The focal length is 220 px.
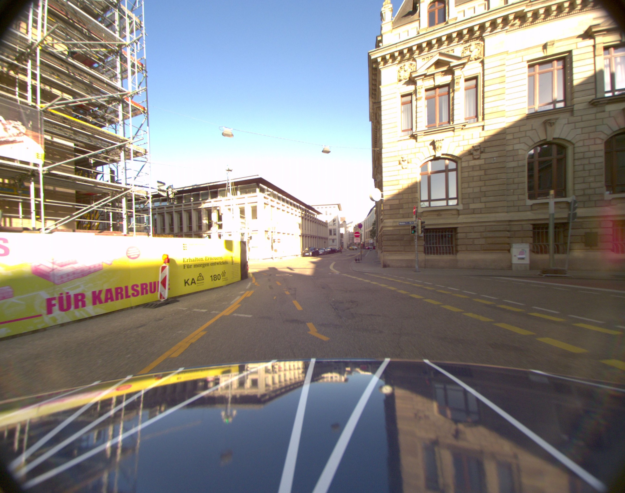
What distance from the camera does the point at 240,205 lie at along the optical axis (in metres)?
29.8

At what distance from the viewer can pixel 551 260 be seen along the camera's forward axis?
11490mm

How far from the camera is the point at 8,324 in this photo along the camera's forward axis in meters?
4.15

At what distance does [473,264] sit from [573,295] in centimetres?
688

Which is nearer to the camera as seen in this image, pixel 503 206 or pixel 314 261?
pixel 503 206

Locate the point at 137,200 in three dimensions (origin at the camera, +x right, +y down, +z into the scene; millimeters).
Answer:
(-8137, -2226, 10125)

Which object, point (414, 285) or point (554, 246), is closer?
point (414, 285)

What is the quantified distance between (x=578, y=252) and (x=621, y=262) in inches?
66.4

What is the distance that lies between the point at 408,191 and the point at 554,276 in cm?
869

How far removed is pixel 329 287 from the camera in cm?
872

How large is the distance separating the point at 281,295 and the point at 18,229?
10.1 metres

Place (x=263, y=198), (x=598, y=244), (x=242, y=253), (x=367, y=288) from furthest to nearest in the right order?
(x=263, y=198) > (x=598, y=244) > (x=242, y=253) > (x=367, y=288)

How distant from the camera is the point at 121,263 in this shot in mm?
5951

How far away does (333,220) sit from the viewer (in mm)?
70720

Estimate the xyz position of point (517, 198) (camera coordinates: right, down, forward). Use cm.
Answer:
(1226, -300, 1319)

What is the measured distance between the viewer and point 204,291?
27.4 feet

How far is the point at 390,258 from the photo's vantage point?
15.5 metres

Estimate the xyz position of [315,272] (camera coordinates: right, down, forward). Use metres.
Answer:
(0.08, 1.48, 13.95)

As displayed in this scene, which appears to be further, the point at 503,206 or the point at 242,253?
the point at 503,206

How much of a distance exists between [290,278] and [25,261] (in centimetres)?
910

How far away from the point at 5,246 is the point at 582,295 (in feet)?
48.9

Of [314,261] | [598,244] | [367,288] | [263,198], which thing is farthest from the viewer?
[263,198]

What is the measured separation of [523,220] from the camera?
13082 millimetres
